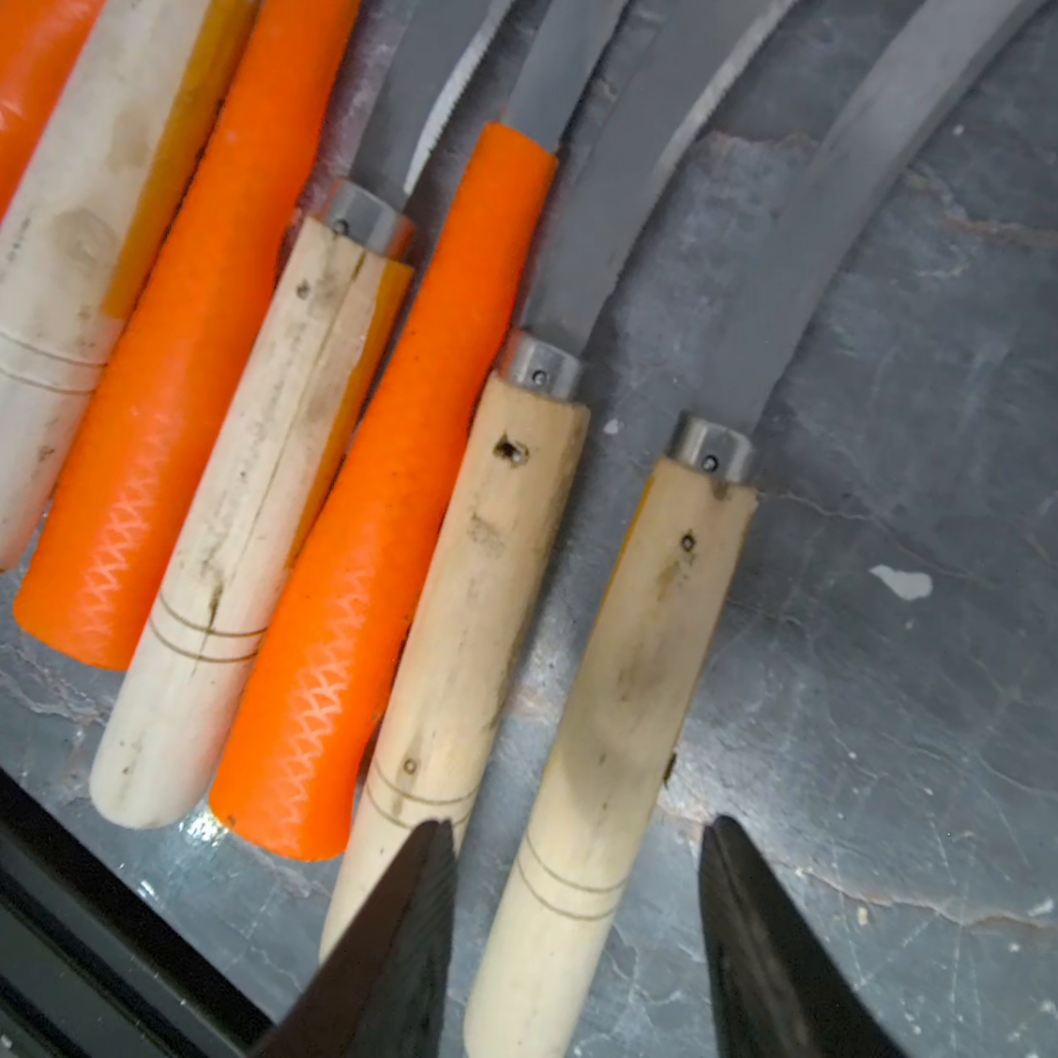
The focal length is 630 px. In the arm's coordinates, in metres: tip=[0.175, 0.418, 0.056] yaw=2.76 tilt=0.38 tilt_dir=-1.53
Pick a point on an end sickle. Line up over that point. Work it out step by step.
End sickle: pixel (619, 694)
Where the gripper would land: (601, 772)
Error right in the picture ≈ 0.004 m
Error up in the picture ≈ 0.014 m
Picture right, in the arm's axes = (cos(yaw), sin(yaw)) = (cos(2.76), sin(2.76)) = (-0.928, 0.372)
Picture up, in the arm's axes = (-sin(yaw), cos(yaw)) = (-0.372, -0.928)
Move = error right * picture right + error up * picture up = 0.004 * (-0.928, 0.372) + 0.014 * (-0.372, -0.928) = (-0.009, -0.012) m
New position = tip + move = (0.175, 0.418) + (-0.009, -0.012) = (0.166, 0.406) m
Length of the move = sqrt((-0.009)^2 + (-0.012)^2) = 0.015 m
Lined up to begin with (within 0.02 m)? 0.015 < 0.02, so yes
